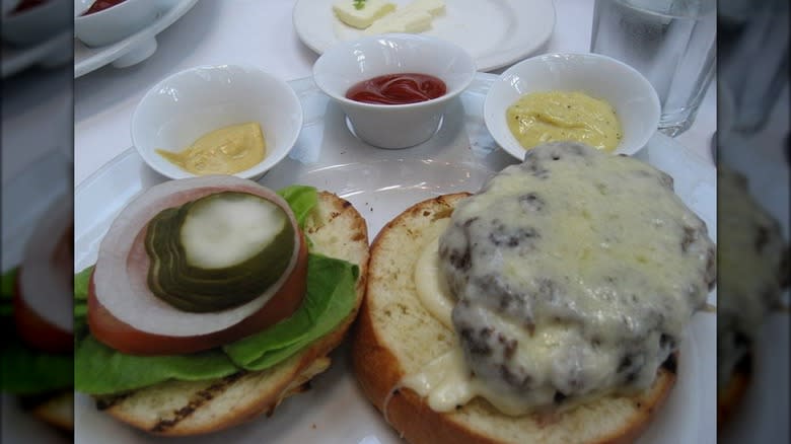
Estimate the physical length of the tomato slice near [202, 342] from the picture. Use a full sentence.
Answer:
Lengthwise, the tomato slice near [202, 342] comes in at around 7.5 centimeters.
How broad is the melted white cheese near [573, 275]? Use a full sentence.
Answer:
In reality, the melted white cheese near [573, 275] is 10.5 centimeters wide.
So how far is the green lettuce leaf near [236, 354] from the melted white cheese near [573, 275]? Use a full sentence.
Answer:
The actual distance between the green lettuce leaf near [236, 354] and the melted white cheese near [573, 275] is close to 12.4 centimeters.
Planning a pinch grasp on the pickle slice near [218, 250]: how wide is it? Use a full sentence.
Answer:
The width of the pickle slice near [218, 250] is 5.4 centimeters.
